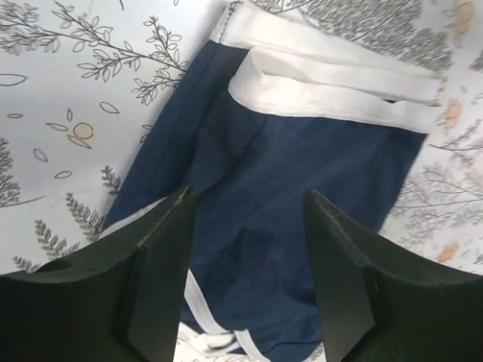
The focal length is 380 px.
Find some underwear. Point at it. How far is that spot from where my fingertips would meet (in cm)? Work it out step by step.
Where the fingertips would meet: pixel (248, 198), depth ≈ 14.9 cm
Underwear: pixel (283, 109), depth ≈ 16.1 cm
Ahead = object depth - fingertip depth = 16.1 - 14.9 = 1.2 cm
Right of the fingertips ≈ 1.5 cm
Down from the fingertips ≈ -3.6 cm
Straight-line distance = √(ahead² + right² + down²) = √(1.2² + 1.5² + (-3.6)²) = 4.1 cm
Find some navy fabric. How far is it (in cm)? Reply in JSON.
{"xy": [250, 163], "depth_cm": 17.3}
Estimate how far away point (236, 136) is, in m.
0.164
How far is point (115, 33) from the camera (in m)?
0.142
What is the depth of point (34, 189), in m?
0.156
